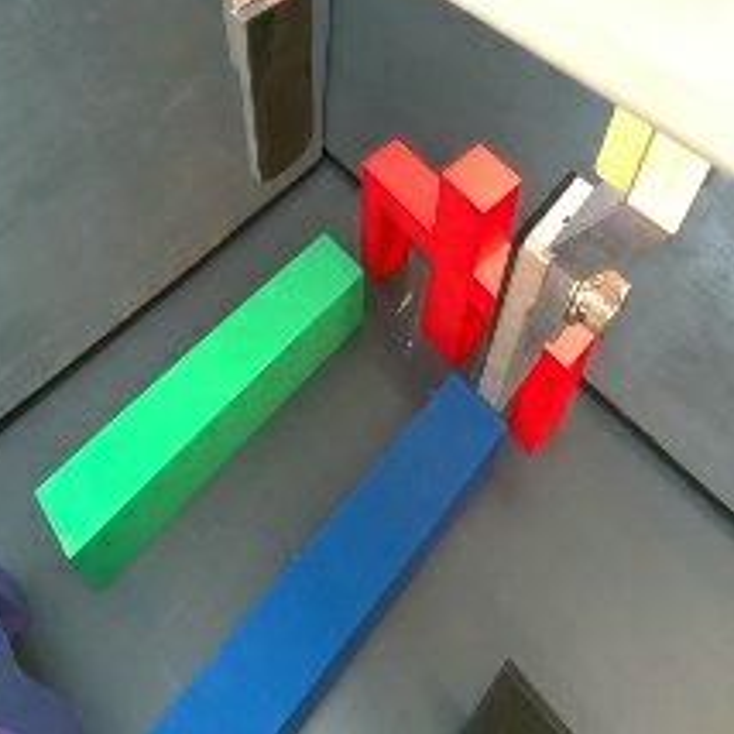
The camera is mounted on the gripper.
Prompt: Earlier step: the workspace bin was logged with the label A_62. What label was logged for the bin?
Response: A_62

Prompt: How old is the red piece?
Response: The photo can't tell its age.

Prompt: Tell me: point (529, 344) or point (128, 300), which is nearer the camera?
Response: Looks like point (529, 344).

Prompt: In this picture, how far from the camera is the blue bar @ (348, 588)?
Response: I'd estimate 24.6 cm.

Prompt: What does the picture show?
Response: A robot's gripper is near a red block shape, with long green and blue blocks lying on a dark grey surface.

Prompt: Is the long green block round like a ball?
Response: No, it's rectangular with flat sides.

